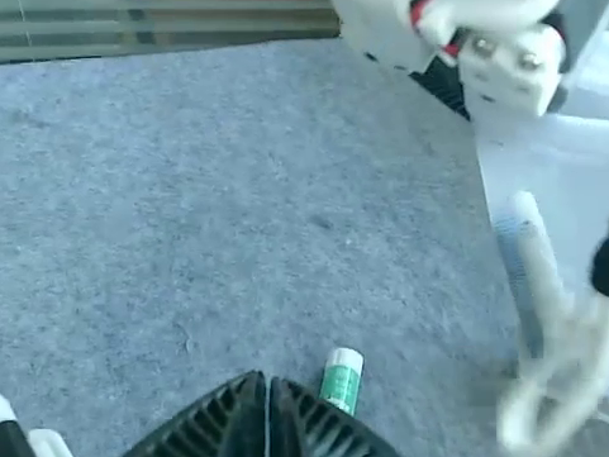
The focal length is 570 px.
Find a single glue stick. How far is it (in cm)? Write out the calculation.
Pixel: (341, 379)
Edges: (322, 376), (360, 384)
Size in the image = sqrt((360 - 322)**2 + (384 - 376)**2) = 39 px
Actual size ~ 2.0 cm
Distance from the camera = focal length * actual size / size in the image = 570 * 2.0 / 39 = 29.2 cm
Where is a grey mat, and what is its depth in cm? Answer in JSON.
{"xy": [143, 227], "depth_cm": 37.4}
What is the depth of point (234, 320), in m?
0.33
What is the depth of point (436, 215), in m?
0.41
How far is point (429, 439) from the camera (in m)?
0.29
